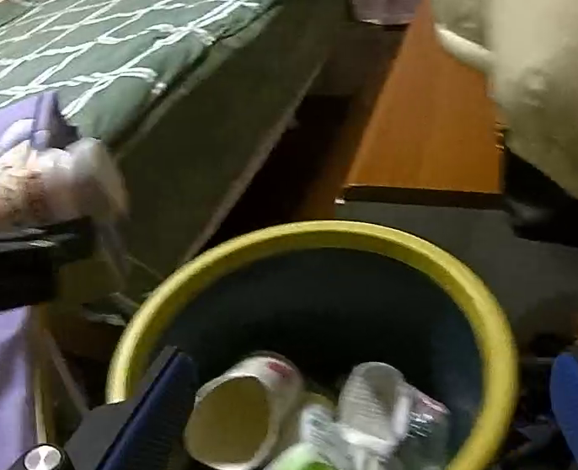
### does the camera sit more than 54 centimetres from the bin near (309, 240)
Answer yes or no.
no

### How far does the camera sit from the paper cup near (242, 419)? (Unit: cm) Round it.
33 centimetres

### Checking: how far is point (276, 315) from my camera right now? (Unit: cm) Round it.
40 centimetres

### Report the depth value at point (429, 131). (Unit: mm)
702 millimetres

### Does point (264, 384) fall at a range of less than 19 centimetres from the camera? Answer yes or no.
no

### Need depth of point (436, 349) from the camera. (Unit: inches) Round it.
14 inches

